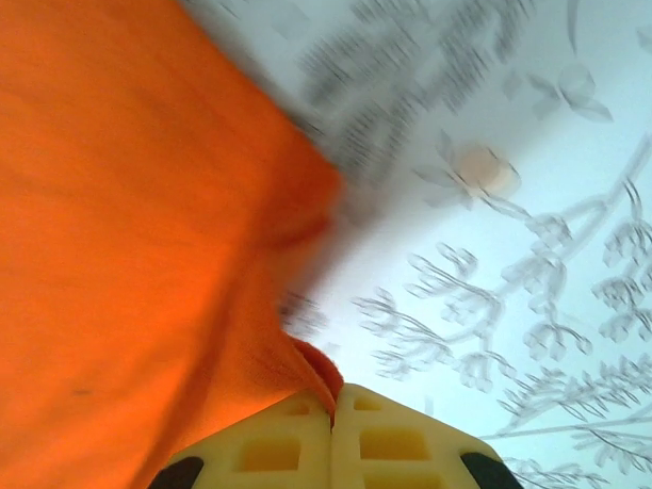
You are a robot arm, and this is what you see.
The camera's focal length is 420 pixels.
Prompt: Would you say pixel 475,310 is behind the orange t-shirt at pixel 119,258, depth-wise, from the camera's view?
Response: Nope.

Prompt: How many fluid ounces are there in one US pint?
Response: 16 US fluid ounces

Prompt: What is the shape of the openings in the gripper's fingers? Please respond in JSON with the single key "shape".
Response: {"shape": "roughly rectangular"}

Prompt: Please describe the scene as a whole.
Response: A yellow gripper with its two fingers together is holding the edge of a piece of orange fabric. The fabric covers the left side of the view, and beneath it lies a white surface with a botanical print. Parts of the image are blurred.

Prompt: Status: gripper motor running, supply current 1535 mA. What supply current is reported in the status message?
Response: The reported supply current is 1535 mA.

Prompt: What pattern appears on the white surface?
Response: Grey floral and leafy branches

Prompt: What's the camera depth reading for pixel 615,23? [mm]
Response: 95

